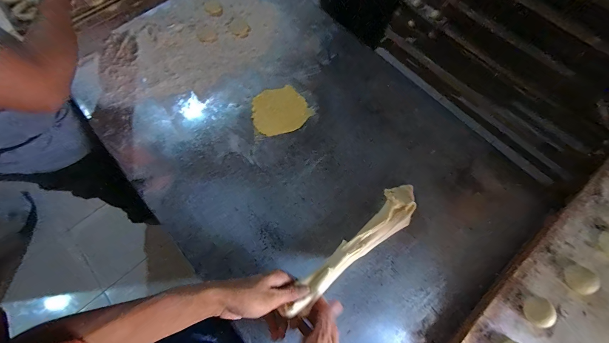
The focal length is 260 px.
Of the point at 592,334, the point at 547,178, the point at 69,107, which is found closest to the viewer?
the point at 592,334

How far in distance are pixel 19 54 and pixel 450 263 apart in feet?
2.666

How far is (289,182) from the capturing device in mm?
546

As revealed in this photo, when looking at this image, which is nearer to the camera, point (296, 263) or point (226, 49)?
point (296, 263)

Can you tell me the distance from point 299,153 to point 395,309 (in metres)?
0.340

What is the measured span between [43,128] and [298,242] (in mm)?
618

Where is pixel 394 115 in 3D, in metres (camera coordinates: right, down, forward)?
(0.203, -0.125, 0.594)

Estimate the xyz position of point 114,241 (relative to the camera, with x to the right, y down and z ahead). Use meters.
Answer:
(-1.219, 0.448, 1.695)

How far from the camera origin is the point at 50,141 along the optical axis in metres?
0.610

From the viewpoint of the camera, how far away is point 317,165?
1.830 feet

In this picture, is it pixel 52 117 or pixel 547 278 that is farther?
pixel 52 117

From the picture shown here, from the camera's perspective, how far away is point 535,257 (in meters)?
0.463

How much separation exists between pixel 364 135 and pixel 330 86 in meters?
0.154

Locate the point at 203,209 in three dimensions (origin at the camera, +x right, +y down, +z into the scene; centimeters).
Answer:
(-20.0, 7.4, 52.3)

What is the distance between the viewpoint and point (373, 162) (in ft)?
1.832

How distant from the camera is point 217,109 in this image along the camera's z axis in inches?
23.47

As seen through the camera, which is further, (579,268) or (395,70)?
(395,70)

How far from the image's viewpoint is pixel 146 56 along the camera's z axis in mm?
652

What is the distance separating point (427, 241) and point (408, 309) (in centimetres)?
12.6

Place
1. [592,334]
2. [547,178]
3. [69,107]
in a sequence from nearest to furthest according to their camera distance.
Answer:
[592,334]
[547,178]
[69,107]

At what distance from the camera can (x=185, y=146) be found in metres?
0.565

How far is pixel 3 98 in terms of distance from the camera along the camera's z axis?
0.436 meters

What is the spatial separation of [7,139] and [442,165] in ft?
3.051
